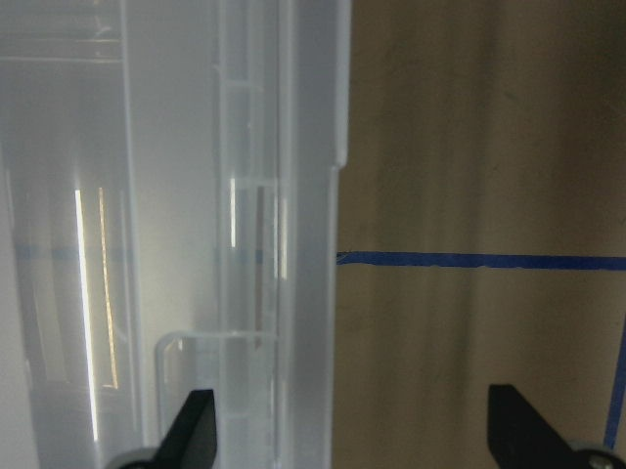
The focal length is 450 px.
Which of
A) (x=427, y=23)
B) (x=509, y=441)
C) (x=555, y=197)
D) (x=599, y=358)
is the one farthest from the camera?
(x=599, y=358)

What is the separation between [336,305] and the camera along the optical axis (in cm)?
32.9

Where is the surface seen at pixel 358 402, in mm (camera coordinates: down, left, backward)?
(126, -33, -343)

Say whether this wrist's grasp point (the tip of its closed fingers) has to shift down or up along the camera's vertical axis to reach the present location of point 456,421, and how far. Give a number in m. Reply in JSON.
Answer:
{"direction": "down", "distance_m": 0.086}

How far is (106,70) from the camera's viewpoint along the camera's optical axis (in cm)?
29.2

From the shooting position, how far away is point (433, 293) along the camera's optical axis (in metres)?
0.328

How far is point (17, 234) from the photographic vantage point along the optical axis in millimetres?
315

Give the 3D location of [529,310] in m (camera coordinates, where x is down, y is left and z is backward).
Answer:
(0.055, -0.156, -0.332)

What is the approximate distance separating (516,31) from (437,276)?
0.170 meters

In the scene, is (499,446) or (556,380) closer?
(499,446)

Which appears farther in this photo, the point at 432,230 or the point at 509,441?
the point at 432,230

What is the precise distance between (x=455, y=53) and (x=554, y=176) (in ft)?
0.356

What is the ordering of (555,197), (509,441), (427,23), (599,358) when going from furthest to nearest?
(599,358) > (555,197) > (427,23) > (509,441)

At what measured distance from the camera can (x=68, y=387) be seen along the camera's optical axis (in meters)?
0.336

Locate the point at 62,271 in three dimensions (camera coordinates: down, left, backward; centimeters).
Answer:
(2.6, 17.8, -31.9)

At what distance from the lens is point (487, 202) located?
0.316 meters

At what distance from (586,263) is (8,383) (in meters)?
0.432

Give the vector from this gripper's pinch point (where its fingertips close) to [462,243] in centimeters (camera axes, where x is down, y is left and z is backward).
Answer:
(-5.1, -9.2, -16.1)

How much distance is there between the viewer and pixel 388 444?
0.350 meters

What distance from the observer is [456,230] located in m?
0.320

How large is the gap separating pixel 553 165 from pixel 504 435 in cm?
23.4

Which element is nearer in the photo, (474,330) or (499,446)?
(499,446)

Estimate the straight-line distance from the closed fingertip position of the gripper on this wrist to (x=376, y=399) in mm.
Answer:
198

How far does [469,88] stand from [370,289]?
0.153m

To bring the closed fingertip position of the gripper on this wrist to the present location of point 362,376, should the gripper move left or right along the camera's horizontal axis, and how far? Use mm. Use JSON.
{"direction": "right", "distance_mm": 24}

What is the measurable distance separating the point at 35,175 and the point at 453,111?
285 mm

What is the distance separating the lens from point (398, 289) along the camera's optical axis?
327 mm
